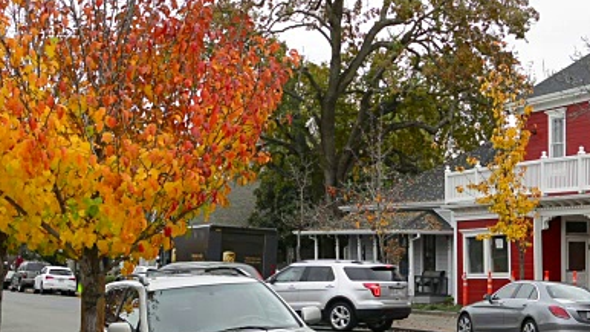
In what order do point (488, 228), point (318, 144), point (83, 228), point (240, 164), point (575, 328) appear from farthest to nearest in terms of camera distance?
point (318, 144), point (488, 228), point (575, 328), point (240, 164), point (83, 228)

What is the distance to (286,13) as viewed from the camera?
144ft

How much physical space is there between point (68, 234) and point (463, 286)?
3116 centimetres

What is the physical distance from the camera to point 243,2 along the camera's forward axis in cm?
4053

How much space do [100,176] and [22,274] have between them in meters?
57.8

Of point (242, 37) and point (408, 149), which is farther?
point (408, 149)

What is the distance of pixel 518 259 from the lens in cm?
3476

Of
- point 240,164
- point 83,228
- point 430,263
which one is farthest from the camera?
point 430,263

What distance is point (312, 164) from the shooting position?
179 feet

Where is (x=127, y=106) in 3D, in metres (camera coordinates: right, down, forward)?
(-1.13, -0.40, 7.33)

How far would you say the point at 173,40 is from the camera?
7999mm

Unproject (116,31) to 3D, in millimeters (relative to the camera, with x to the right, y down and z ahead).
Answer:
(-1274, -962, 7811)

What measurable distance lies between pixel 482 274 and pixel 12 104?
3127cm

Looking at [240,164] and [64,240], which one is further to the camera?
[240,164]

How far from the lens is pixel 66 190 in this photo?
6.79 meters

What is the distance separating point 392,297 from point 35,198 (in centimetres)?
2102

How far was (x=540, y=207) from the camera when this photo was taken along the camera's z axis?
3264 cm

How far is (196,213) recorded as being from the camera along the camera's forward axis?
7.93 metres

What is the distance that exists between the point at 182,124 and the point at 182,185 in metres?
0.81

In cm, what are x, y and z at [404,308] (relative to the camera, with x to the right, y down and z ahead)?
(279, 363, 2721)

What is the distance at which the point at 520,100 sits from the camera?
107 ft

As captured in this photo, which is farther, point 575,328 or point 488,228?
point 488,228

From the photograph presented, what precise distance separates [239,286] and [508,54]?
3463 centimetres
